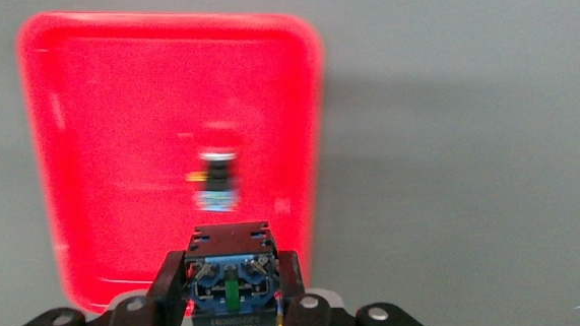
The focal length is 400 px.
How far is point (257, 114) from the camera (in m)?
0.390
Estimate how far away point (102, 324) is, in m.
0.115
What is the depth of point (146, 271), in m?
0.461
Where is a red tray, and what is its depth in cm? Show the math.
Pixel: (134, 93)
Opposite edges: (39, 161), (315, 161)
Size in pixels = 315 - 39 = 276 px
Real size ~ 27.3 cm
Distance from the camera = focal length * real size / size in pixels = 400 * 27.3 / 276 = 39.6 cm
